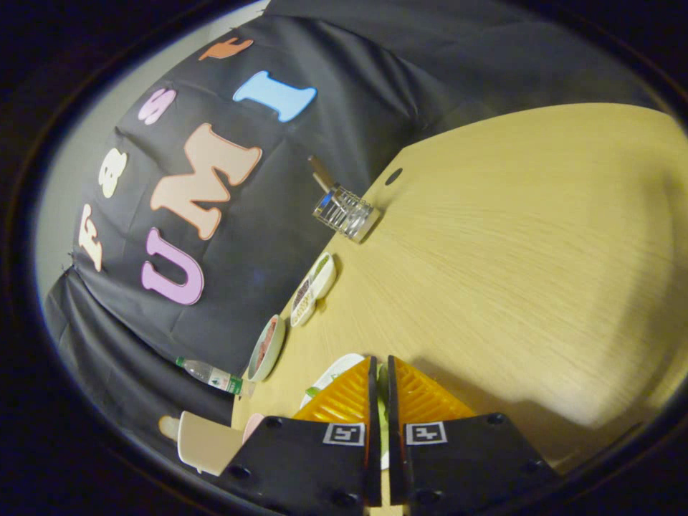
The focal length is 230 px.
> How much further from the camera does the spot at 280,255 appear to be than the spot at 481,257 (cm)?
Around 65.1 cm
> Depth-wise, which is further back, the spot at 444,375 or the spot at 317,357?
The spot at 317,357
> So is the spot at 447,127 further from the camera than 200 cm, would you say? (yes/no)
No
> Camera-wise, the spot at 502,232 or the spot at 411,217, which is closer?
The spot at 502,232
